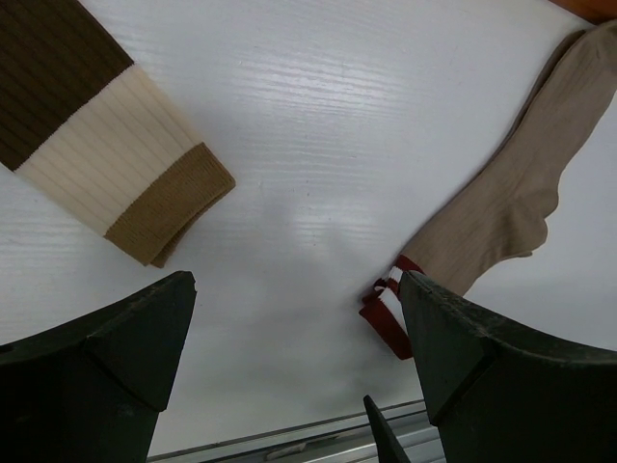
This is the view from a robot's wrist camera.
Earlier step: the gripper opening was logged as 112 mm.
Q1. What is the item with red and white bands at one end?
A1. a sock

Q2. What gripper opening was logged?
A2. The logged gripper opening was 112 mm.

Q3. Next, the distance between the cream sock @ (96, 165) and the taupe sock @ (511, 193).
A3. 0.298 metres.

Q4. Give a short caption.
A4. Gripper above socks on a table

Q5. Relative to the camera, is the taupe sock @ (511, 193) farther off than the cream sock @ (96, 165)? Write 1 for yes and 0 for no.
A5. 1

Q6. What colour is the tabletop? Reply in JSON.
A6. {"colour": "white"}

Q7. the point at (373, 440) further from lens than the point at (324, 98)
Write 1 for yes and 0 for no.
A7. 1

